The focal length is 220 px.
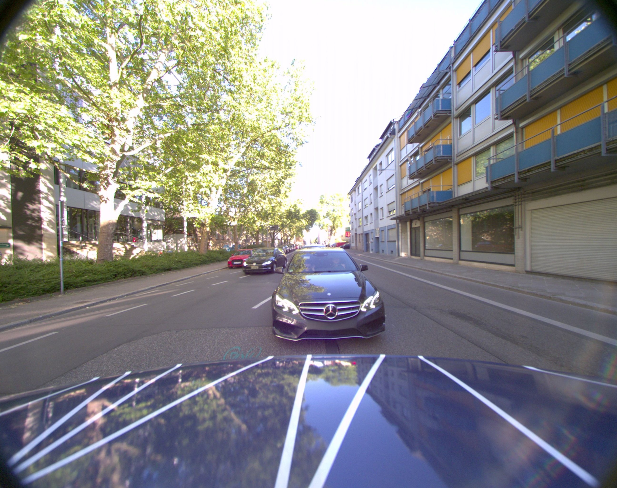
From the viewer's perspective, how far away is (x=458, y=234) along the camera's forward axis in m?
12.8

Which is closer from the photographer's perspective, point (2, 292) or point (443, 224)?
point (2, 292)

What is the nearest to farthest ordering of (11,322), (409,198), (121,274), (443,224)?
(11,322)
(121,274)
(443,224)
(409,198)

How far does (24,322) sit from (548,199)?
16.3 meters

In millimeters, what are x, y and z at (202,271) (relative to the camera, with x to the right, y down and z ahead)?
(-7474, 1711, 15076)

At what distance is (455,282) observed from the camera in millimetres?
9080

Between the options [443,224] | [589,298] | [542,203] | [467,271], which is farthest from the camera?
[443,224]

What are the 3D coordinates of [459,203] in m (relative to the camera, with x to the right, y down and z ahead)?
(8.00, -2.31, 11.57)

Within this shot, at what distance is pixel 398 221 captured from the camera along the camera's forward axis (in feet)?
70.6

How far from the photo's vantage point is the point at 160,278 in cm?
1179

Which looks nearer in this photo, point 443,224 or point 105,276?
point 105,276

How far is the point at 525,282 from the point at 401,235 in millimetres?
13044

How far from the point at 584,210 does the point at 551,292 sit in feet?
9.66

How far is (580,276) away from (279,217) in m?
38.1

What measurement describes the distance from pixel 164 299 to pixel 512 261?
14.0m

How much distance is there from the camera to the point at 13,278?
692 centimetres

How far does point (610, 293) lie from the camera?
610 cm

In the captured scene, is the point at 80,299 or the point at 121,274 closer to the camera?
the point at 80,299

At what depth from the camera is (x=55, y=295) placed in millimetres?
7409

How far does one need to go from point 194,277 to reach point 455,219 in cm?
1570

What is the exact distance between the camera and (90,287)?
8.54 meters

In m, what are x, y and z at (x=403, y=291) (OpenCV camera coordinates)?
(3.29, 1.56, 7.61)

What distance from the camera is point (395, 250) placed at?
22583 millimetres
